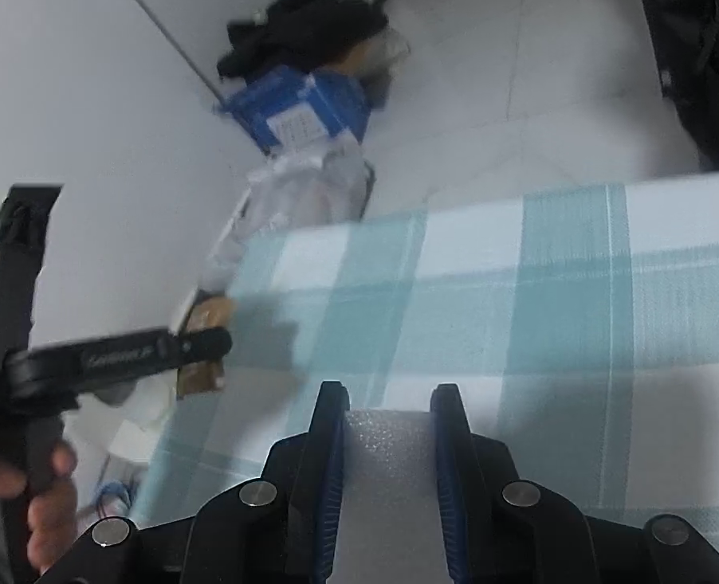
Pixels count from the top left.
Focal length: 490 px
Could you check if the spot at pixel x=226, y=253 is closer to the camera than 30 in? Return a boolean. False
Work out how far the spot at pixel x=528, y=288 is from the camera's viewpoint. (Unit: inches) Roughly 11.1 in from the viewpoint.
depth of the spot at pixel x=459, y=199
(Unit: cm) 101.3 cm, roughly.
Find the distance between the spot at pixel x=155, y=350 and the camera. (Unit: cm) 21.0 cm from the camera.
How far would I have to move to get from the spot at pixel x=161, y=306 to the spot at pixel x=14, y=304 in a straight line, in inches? I'd say 39.5 in.
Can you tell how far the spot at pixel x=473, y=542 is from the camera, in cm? Roughly 7.0 cm from the viewpoint.
